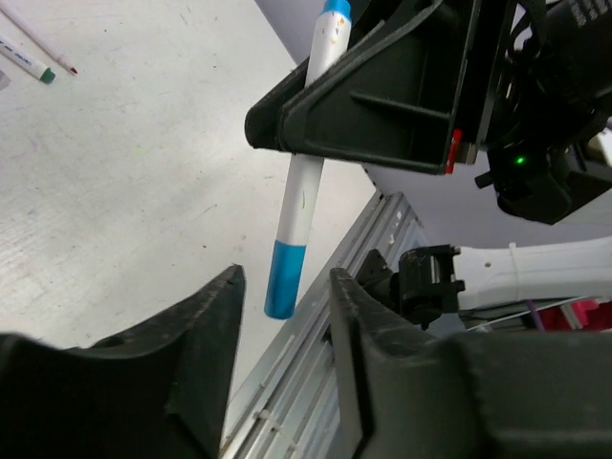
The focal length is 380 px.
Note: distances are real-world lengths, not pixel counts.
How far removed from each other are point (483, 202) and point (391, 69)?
2.048 ft

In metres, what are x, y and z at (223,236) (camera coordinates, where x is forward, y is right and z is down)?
(0.413, -0.083, 0.004)

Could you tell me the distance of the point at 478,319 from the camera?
78.7cm

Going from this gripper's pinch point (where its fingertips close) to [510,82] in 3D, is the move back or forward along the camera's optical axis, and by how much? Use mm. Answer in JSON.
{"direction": "forward", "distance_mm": 50}

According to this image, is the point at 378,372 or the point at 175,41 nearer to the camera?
the point at 378,372

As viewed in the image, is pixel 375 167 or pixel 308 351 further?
pixel 375 167

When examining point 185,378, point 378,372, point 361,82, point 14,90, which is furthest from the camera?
point 14,90

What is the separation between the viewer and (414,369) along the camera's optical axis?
0.141 ft

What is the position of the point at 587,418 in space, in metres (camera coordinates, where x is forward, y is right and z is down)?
(0.029, 0.023, 0.015)

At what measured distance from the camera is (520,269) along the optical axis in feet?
1.353

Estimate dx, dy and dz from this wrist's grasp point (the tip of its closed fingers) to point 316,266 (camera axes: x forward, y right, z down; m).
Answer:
(0.360, 0.029, 0.028)

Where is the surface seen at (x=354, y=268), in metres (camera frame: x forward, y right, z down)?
(0.564, 0.083, 0.053)

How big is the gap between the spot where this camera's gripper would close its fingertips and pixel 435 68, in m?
0.107

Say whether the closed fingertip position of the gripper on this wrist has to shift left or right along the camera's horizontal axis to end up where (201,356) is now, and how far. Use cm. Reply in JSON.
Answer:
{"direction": "left", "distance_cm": 1.8}

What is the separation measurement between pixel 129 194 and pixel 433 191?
0.563 m

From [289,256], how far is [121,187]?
263mm

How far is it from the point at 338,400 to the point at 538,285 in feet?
0.871

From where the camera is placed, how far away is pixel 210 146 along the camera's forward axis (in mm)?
443

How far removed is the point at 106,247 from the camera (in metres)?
0.319

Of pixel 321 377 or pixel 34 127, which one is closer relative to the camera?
pixel 34 127

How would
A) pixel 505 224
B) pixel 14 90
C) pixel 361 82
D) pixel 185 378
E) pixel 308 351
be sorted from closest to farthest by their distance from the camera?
pixel 185 378
pixel 361 82
pixel 14 90
pixel 308 351
pixel 505 224

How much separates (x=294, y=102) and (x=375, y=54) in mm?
40

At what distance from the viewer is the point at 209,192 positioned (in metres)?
0.419

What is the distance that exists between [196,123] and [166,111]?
0.037m

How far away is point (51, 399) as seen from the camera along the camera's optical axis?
0.042m

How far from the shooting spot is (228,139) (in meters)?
0.467

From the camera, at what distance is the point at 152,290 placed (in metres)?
0.337
